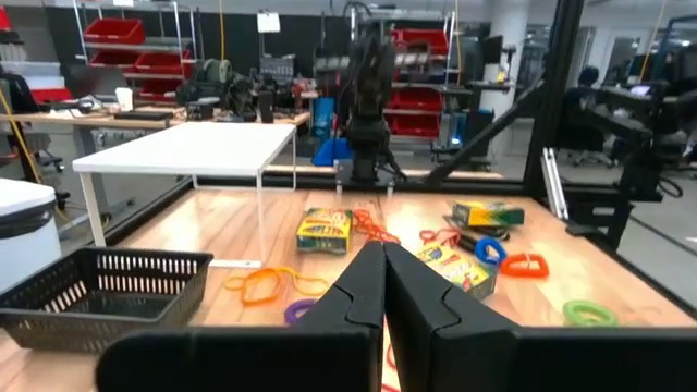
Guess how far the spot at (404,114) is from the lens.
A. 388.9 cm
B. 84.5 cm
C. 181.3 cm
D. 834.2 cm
A.
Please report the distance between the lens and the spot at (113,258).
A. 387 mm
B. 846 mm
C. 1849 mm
A.
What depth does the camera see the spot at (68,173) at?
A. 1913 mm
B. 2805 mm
B.
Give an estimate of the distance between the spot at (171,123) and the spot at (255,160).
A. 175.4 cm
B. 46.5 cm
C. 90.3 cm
A.
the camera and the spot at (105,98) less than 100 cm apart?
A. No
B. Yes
A.
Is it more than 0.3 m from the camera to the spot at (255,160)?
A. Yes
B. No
A.
